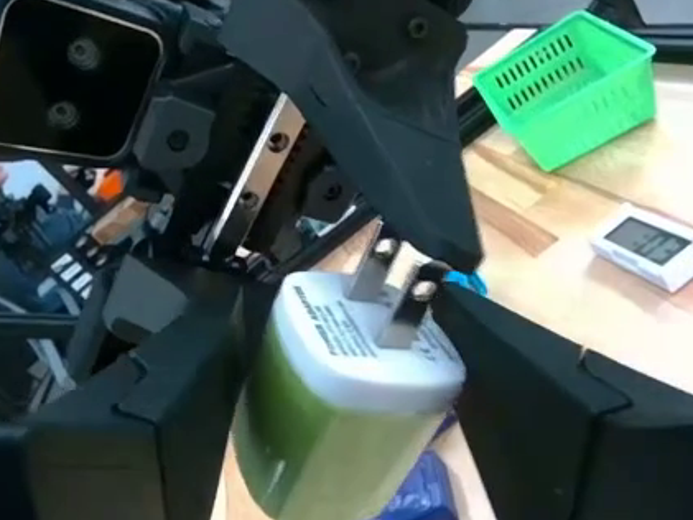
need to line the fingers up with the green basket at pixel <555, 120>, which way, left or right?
Horizontally, the green basket at pixel <555, 120> is offset from the gripper to the right.

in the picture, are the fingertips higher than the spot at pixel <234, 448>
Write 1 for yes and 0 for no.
1.

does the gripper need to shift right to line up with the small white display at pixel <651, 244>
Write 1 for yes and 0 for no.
1

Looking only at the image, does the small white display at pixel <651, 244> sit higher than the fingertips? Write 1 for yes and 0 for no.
1.

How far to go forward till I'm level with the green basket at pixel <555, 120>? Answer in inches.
Along the gripper's pointing direction, the green basket at pixel <555, 120> lies ahead of the fingertips by 12.5 in.

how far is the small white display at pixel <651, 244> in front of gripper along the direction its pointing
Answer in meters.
Looking down the gripper's axis, the fingertips are behind the small white display at pixel <651, 244> by 0.187 m.

